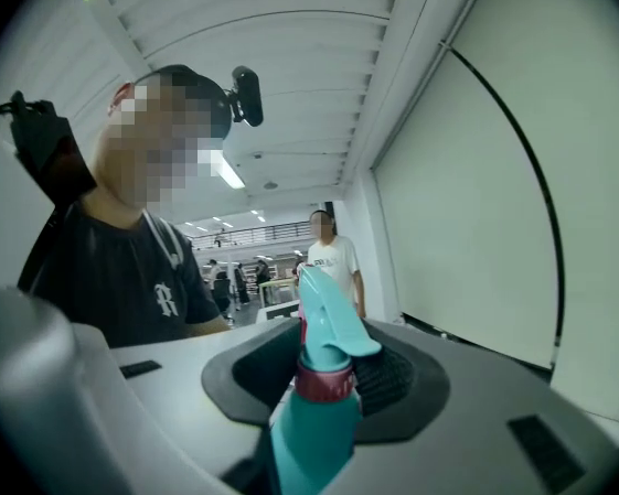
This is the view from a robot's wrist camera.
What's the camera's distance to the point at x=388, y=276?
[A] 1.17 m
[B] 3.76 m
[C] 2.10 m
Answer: [C]
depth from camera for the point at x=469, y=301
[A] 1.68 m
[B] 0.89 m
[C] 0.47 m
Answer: [B]
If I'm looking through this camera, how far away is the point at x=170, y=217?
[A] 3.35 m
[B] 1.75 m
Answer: [A]
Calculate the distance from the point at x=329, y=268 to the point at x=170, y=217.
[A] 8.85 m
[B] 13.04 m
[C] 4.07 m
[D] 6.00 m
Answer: [C]
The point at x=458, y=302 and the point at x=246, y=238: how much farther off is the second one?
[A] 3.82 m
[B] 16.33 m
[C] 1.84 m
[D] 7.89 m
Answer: [A]
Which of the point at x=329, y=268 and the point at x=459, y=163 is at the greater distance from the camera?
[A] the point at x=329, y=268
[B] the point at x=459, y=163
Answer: [A]
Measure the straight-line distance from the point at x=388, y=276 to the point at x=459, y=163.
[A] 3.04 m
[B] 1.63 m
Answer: [B]
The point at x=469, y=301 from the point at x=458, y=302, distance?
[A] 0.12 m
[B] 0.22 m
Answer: [A]
